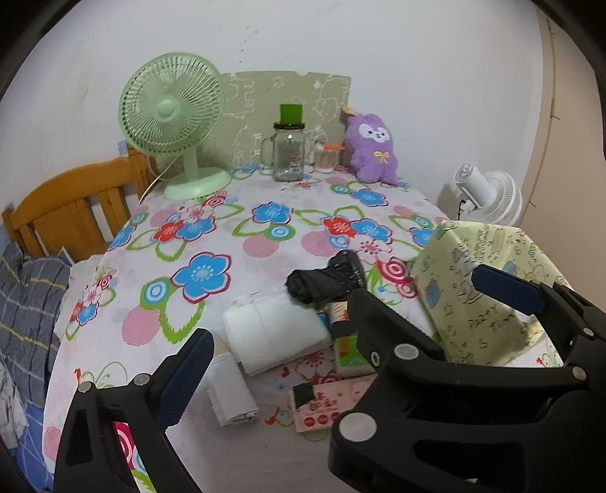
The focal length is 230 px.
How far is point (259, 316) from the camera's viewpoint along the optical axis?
0.21 metres

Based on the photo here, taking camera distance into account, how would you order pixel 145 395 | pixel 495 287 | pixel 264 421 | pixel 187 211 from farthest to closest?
pixel 187 211, pixel 264 421, pixel 495 287, pixel 145 395

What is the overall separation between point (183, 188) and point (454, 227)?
0.51 meters

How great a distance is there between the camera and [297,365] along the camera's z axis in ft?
0.66

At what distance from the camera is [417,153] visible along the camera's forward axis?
67.3cm

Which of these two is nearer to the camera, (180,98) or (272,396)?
(272,396)

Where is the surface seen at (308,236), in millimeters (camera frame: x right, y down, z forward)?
(5, -43, 355)

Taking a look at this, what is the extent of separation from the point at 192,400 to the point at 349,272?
0.21 m

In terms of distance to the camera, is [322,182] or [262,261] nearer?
[262,261]

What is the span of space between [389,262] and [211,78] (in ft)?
1.44

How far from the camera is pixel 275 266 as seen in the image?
301mm

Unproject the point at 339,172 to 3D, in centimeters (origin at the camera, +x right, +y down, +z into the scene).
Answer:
(9.4, -25.5, 60.4)

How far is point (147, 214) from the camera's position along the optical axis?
402 millimetres

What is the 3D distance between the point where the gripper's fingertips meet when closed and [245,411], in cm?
9.2

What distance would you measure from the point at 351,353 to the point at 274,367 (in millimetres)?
71

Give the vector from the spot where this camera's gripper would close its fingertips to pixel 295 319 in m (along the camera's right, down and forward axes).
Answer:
(-0.009, 0.016, 0.084)

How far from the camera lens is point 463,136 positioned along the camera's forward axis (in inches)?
25.16

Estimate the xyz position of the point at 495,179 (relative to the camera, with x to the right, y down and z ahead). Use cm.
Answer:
(70.0, -31.8, 60.5)

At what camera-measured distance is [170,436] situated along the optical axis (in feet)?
0.43

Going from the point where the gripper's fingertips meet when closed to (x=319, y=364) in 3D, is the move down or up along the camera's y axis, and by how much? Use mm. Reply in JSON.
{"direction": "down", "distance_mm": 57}

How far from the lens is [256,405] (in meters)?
0.16

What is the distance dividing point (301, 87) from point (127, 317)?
0.64 meters

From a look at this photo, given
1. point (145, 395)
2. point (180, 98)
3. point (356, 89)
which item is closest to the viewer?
point (145, 395)

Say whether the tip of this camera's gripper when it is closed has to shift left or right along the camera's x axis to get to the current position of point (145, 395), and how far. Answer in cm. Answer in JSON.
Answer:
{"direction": "left", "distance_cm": 5.5}

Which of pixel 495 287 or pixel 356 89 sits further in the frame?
pixel 356 89

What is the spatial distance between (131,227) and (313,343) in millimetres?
416

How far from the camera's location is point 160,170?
1.800 ft
